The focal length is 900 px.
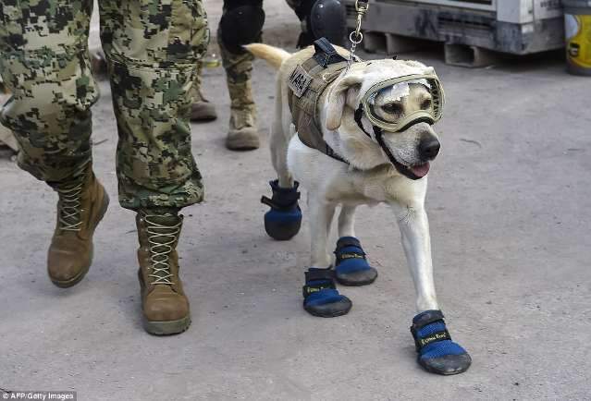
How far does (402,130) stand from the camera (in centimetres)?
245

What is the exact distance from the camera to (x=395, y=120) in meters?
2.46

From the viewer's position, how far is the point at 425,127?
8.04 feet

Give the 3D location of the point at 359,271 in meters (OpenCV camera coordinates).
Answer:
(0.23, 0.25, 3.24)

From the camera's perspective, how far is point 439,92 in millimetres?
2537

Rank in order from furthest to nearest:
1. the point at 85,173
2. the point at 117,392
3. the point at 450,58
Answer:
1. the point at 450,58
2. the point at 85,173
3. the point at 117,392

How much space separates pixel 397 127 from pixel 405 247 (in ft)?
1.56

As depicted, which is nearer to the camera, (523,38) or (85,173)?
(85,173)

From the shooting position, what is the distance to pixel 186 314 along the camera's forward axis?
2.95 metres

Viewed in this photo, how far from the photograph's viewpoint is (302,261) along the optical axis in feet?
11.4

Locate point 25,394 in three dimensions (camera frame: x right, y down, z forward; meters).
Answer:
(-0.77, 0.56, 2.59)

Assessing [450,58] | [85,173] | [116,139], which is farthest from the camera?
[450,58]

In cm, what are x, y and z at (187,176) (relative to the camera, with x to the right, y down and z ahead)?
(-35, -8, 296)

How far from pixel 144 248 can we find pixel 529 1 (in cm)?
344

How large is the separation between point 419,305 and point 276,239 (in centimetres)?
106

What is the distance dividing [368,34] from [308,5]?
2758mm

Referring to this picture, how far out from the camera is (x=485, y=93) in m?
5.41

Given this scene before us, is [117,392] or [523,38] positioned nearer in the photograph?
[117,392]

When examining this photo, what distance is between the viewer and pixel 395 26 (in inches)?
250

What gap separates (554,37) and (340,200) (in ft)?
11.0

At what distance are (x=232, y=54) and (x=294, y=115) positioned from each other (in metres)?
1.83

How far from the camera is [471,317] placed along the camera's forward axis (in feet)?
9.67
